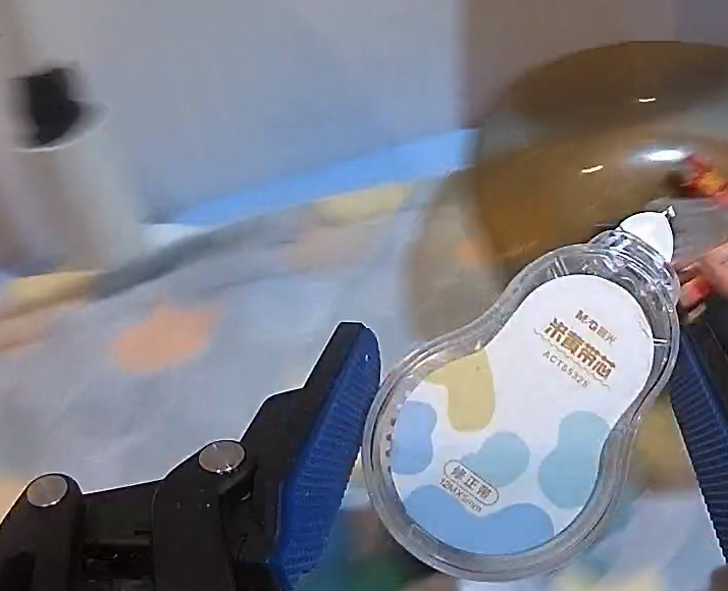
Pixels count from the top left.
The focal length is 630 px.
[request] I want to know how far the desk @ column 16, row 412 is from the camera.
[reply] It's about 0.311 m away.
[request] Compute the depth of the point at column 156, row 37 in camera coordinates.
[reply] 0.340 m from the camera.
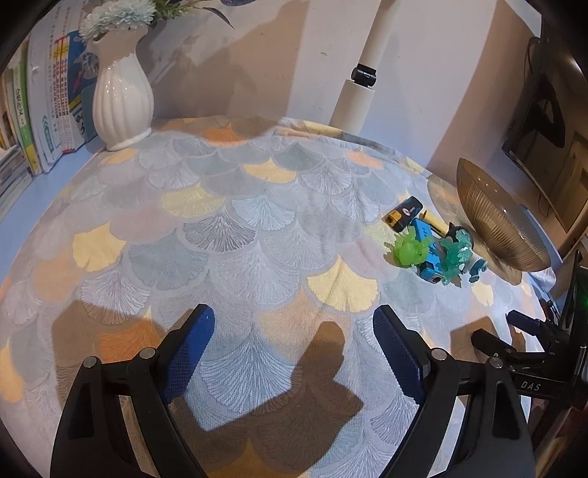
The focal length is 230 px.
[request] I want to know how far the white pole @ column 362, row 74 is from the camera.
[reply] It's about 0.233 m away.
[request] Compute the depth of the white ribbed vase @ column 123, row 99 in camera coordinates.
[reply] 0.172 m from the camera.
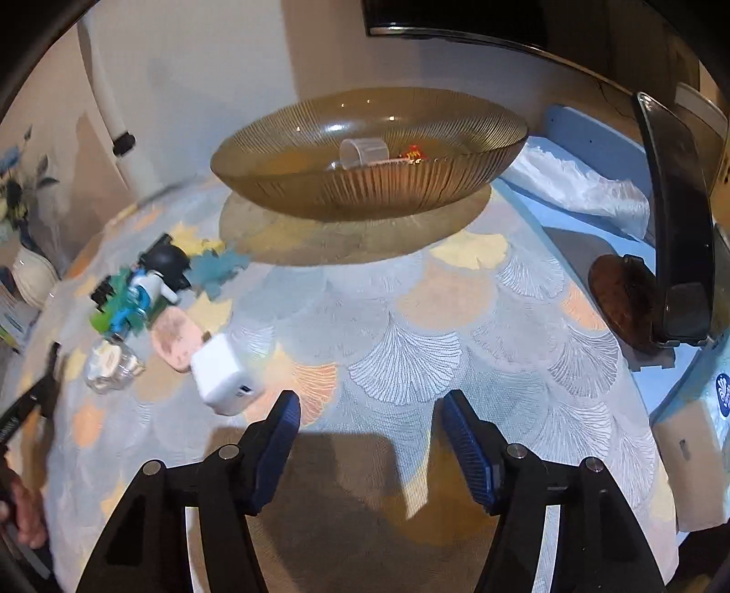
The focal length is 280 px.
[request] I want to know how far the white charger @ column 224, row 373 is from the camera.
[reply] It's about 0.116 m away.
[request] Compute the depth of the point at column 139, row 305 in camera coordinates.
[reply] 0.153 m from the camera.
